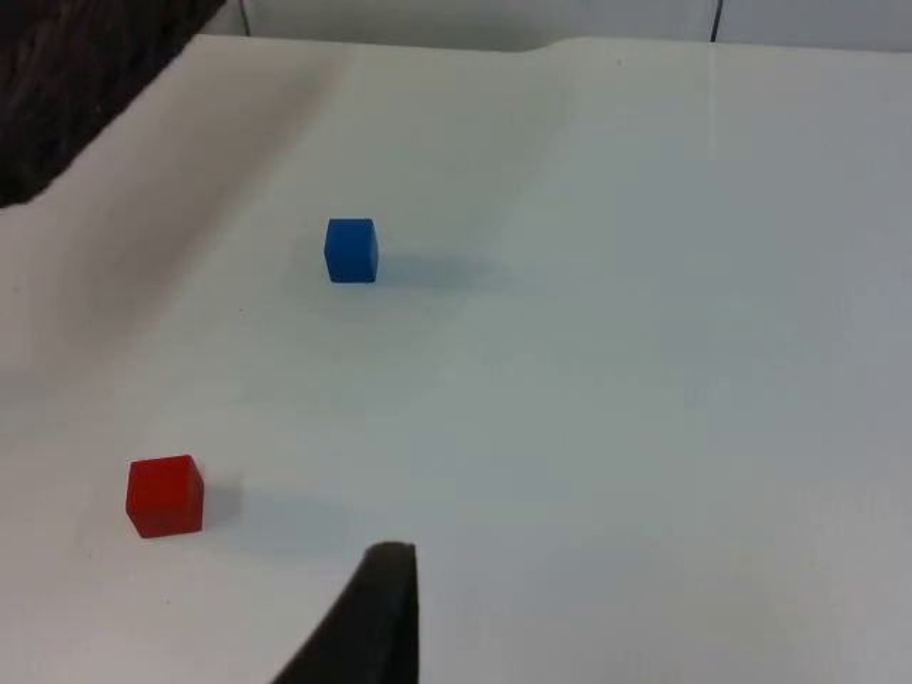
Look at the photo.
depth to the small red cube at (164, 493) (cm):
42.1
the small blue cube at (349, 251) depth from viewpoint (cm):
52.8
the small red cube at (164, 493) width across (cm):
3.6
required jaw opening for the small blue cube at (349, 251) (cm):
3.4
